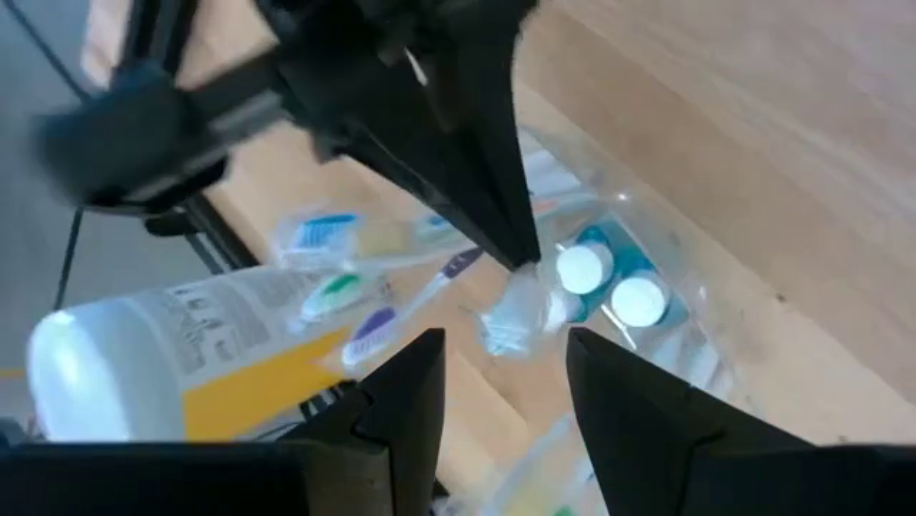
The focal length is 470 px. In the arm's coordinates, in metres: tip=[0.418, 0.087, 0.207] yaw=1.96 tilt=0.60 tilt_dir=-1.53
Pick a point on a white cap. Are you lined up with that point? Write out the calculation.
White cap: pixel (587, 260)
Where the gripper would land, going straight down: (632, 267)
Error right in the image: about -0.016 m
Error up in the image: about 0.005 m
Image right, in the arm's axes = (cos(yaw), sin(yaw)) = (cos(1.96), sin(1.96)) = (-0.379, 0.925)
Image up, in the arm's axes = (-sin(yaw), cos(yaw)) = (-0.925, -0.379)
Move = error right * image right + error up * image up = -0.016 * (-0.379, 0.925) + 0.005 * (-0.925, -0.379) = (0.001, -0.017) m
Goal = tip + move = (0.418, 0.087) + (0.001, -0.017) = (0.419, 0.070) m
Distance to move = sqrt(0.001^2 + (-0.017)^2) = 0.017 m
Lined up (within 0.02 m)? 0.017 < 0.02, so yes
